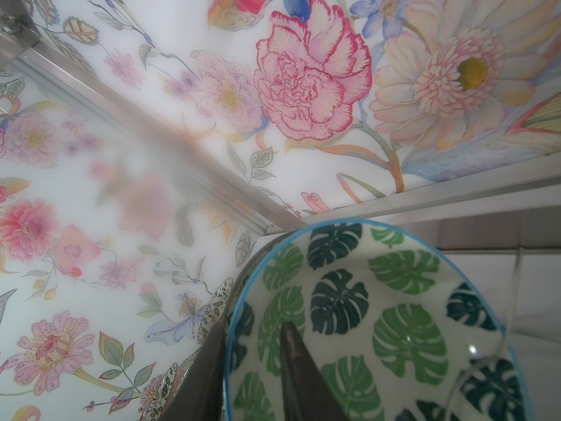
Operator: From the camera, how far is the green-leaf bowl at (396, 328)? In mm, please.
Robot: 145 mm.
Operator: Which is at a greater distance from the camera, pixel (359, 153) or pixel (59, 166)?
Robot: Pixel (59, 166).
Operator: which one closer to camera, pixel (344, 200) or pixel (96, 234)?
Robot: Pixel (344, 200).
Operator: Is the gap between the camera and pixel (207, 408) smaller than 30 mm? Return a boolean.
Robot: False
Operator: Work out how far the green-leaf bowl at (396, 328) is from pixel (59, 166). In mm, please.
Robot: 720 mm.
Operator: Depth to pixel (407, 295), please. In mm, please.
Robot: 140 mm.
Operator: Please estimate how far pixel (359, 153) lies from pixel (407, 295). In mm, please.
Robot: 198 mm.
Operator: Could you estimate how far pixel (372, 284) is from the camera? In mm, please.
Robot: 148 mm.
